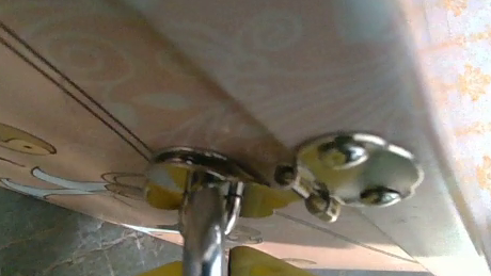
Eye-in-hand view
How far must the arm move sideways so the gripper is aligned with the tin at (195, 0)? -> 2 mm left
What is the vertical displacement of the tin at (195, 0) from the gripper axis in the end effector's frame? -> 66 mm up
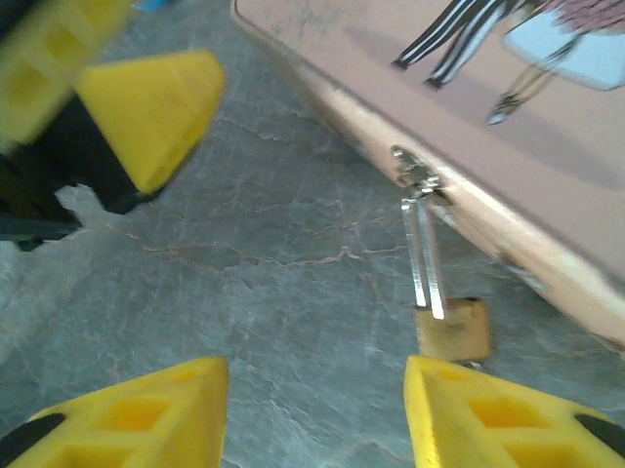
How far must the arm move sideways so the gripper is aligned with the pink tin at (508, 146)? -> 55 mm right
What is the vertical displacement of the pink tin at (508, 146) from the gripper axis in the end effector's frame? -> 47 mm up
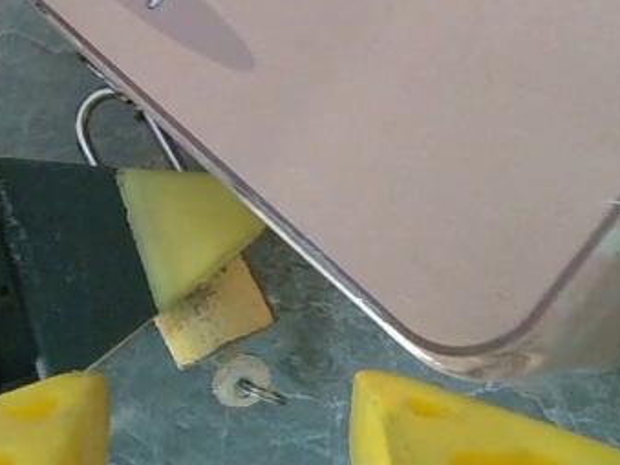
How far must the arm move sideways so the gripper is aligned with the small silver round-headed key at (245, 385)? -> 5 mm right
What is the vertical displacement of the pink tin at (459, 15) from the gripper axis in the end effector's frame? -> 38 mm up
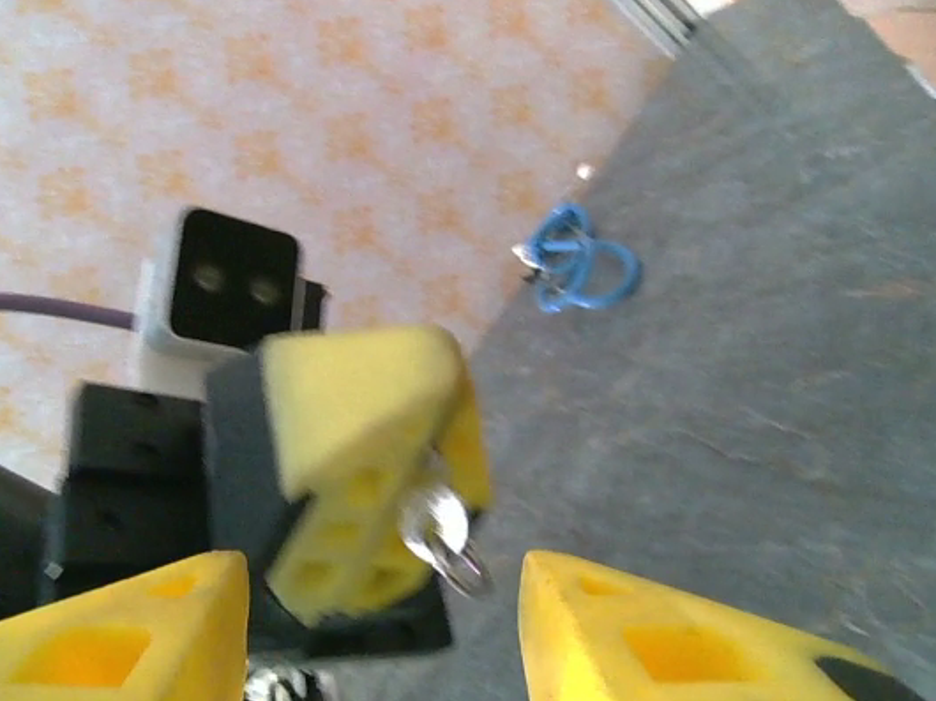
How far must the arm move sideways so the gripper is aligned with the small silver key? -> 12 mm right
